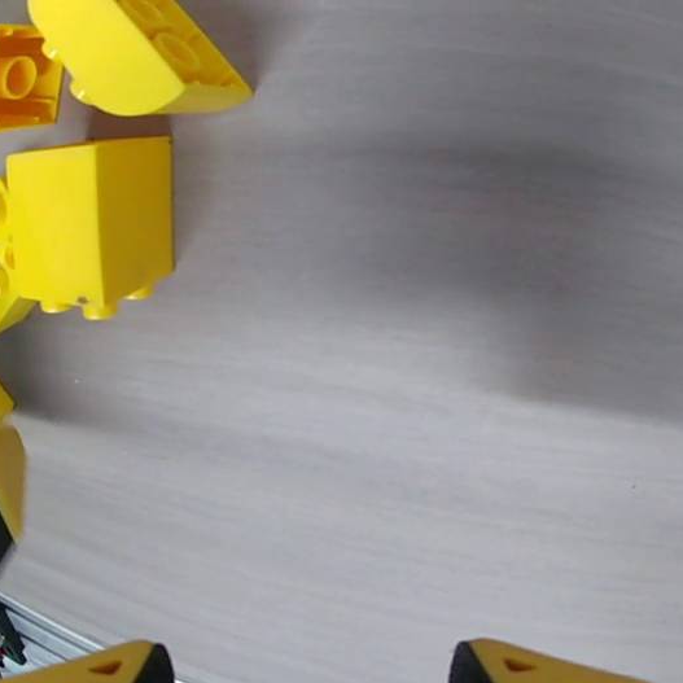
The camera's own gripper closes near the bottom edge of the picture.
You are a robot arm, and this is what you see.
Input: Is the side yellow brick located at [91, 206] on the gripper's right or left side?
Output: Going by the photo, left.
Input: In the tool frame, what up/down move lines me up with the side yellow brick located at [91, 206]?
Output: It's 74mm up in the gripper's frame.
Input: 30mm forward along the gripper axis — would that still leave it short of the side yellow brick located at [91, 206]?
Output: Yep.
